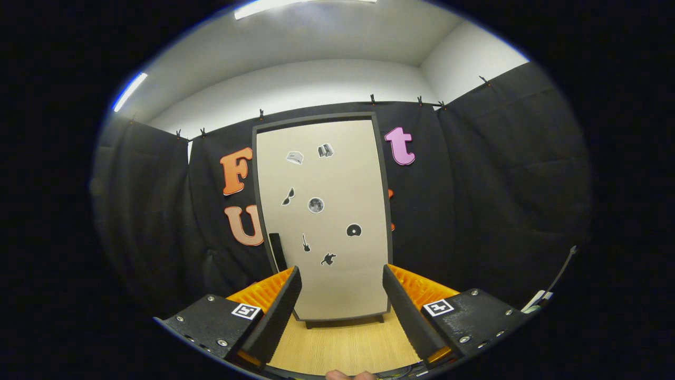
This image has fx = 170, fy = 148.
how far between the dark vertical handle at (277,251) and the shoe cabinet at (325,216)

17.1 centimeters

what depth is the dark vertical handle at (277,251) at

42.0 centimeters

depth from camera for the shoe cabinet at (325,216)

45.4 centimeters

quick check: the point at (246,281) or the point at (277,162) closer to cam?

the point at (277,162)

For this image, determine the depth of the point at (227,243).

93.8 centimeters

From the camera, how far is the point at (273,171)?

44.3 centimeters

